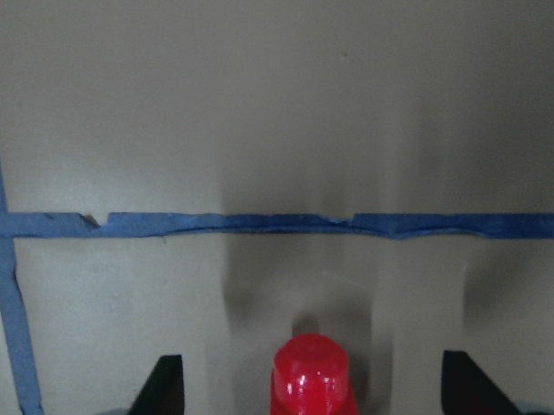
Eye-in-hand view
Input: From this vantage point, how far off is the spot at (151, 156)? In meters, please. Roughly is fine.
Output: 0.15 m
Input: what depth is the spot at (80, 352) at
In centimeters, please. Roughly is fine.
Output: 17 cm
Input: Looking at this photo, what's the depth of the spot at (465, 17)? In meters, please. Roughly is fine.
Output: 0.14 m
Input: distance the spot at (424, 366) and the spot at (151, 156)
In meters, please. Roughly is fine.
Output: 0.13 m
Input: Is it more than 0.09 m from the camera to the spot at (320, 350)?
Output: yes
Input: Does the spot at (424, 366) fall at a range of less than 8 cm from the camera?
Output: no
